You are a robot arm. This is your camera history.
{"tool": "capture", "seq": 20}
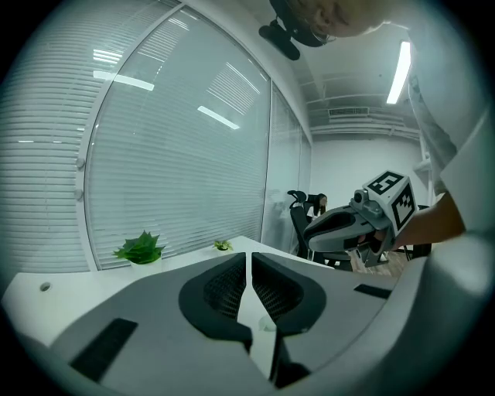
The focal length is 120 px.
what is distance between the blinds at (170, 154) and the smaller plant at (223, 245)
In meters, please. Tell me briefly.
Best guess: 0.464 metres.

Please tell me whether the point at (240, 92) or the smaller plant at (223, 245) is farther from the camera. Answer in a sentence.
It's the point at (240, 92).

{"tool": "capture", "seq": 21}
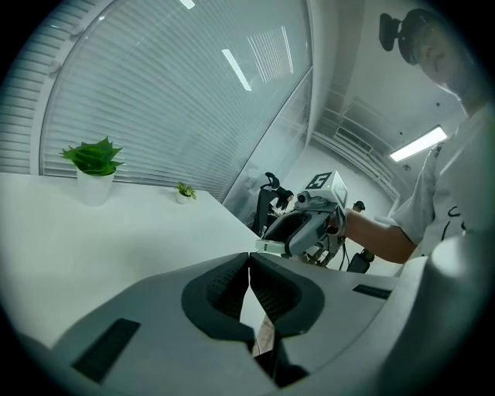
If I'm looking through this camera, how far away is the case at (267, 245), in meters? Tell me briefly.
0.175 metres, roughly.

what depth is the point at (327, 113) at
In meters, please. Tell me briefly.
Approximately 2.061 metres.

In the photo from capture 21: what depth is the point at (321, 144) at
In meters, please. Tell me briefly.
Somewhere near 2.635 metres.

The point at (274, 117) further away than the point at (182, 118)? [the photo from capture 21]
Yep

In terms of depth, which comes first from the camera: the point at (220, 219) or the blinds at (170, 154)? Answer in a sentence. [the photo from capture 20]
It's the blinds at (170, 154).

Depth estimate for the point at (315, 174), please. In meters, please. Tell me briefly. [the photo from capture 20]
2.605 metres.

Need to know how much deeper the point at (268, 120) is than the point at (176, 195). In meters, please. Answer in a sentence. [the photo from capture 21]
I'd say 0.405 metres.

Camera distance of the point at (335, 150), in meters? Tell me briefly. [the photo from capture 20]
Around 2.343 metres.

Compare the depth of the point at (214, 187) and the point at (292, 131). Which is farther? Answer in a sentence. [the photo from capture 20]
I think the point at (292, 131).

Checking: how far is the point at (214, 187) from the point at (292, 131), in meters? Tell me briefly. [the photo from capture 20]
Around 1.504 metres, point to point.

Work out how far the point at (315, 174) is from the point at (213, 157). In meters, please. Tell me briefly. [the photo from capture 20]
About 2.729 metres.

